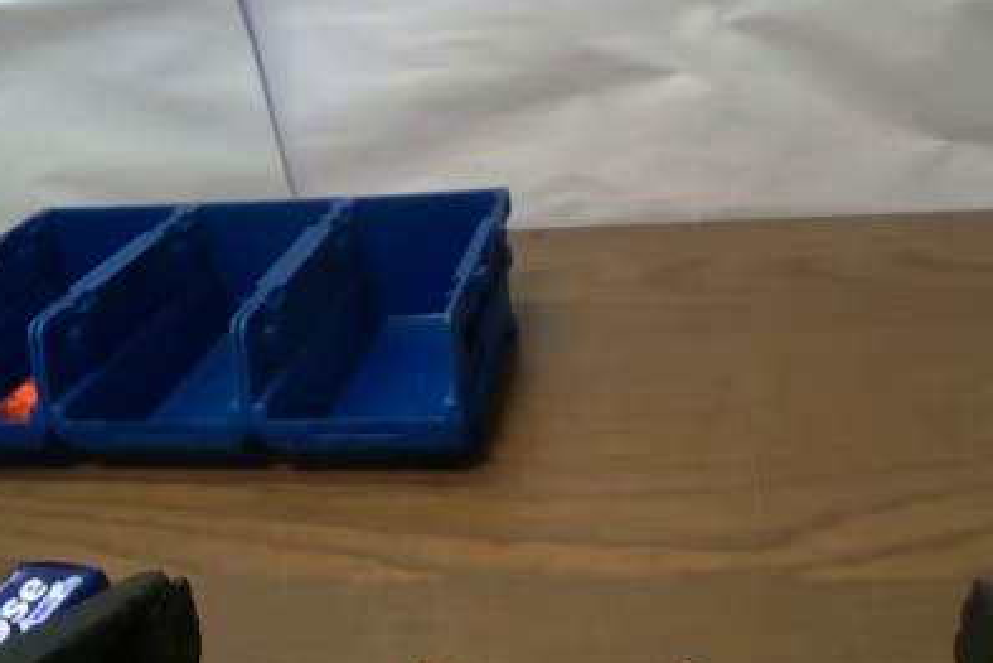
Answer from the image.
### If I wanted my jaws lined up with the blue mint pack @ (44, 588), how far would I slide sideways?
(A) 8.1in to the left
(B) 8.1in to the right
A

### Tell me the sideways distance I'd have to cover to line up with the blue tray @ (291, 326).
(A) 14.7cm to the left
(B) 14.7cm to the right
A

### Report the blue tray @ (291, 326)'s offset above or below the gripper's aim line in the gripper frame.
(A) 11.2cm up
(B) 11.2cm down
B

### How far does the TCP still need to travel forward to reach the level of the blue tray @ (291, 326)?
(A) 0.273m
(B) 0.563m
A

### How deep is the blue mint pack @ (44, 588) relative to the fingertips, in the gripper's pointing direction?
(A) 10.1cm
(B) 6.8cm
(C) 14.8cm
C

